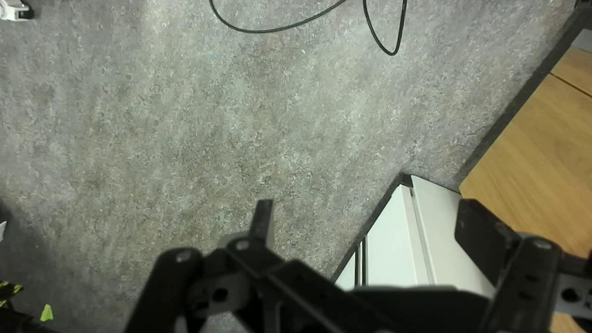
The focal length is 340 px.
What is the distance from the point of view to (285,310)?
9.5 centimetres

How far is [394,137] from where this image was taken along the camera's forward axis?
1346 millimetres

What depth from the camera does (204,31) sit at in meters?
1.278

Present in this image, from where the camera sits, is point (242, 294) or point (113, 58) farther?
point (113, 58)

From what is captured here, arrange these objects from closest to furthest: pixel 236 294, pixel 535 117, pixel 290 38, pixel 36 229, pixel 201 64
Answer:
1. pixel 236 294
2. pixel 535 117
3. pixel 290 38
4. pixel 201 64
5. pixel 36 229

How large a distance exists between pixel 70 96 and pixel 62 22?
0.327 metres

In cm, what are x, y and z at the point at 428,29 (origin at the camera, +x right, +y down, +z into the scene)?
(43.8, -45.6, 112.7)

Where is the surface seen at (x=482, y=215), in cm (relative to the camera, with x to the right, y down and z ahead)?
(7.5, 2.0, 13.8)

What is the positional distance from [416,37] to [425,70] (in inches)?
4.67

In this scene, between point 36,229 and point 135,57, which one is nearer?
point 135,57

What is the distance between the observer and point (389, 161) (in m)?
1.403

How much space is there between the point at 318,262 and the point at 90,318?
1870mm

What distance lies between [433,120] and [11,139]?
6.693 feet

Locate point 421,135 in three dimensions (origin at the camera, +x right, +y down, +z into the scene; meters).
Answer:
(0.484, -0.121, 1.318)

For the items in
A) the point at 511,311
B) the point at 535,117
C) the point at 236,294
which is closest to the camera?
the point at 511,311

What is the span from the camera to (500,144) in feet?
3.649

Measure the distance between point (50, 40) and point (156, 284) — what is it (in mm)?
1758

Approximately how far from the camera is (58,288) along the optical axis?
234.4 cm

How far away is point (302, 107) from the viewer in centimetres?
136.1

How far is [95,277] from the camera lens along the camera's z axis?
2.207 metres

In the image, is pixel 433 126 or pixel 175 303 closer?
pixel 175 303

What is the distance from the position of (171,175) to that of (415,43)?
4.042 feet

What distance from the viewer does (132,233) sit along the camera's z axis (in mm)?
1936
